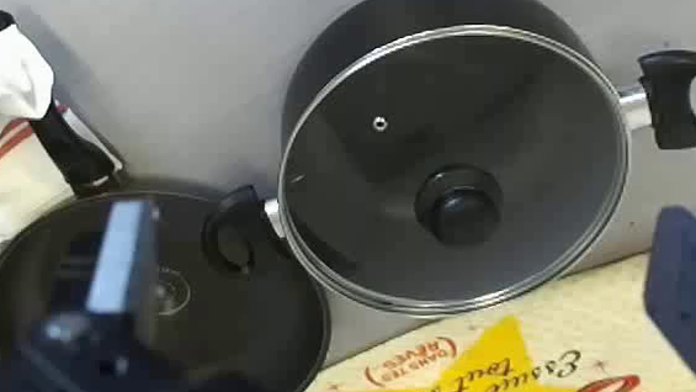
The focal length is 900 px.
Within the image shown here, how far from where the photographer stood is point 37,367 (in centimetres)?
10.8

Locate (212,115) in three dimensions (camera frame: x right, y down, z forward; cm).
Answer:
(-11.3, -6.7, 74.1)

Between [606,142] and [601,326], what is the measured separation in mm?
283

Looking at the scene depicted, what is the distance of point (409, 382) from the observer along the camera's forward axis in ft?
3.052

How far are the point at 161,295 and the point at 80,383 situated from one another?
765mm

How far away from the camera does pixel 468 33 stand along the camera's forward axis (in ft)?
1.932

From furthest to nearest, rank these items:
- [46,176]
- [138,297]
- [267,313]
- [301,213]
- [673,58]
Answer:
[267,313], [46,176], [301,213], [673,58], [138,297]

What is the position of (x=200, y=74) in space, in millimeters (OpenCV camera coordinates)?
(-119, -98, 717)

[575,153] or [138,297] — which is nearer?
[138,297]

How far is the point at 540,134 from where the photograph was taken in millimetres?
691

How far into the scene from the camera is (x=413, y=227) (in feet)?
2.375

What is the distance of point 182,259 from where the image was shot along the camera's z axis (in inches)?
32.43

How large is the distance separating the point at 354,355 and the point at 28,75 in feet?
1.549

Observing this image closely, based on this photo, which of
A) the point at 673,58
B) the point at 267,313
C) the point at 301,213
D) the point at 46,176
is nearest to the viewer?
the point at 673,58

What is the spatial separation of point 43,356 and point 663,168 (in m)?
0.772

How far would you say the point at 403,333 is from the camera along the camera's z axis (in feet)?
3.008

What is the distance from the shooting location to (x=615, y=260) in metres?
0.882

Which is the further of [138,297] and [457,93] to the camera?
[457,93]

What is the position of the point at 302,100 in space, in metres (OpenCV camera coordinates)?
(-0.033, -0.068, 0.638)

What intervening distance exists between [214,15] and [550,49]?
0.819 feet

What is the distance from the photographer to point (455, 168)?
62.9 cm

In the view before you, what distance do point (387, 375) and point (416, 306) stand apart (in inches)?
7.81

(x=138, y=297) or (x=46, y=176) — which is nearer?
(x=138, y=297)
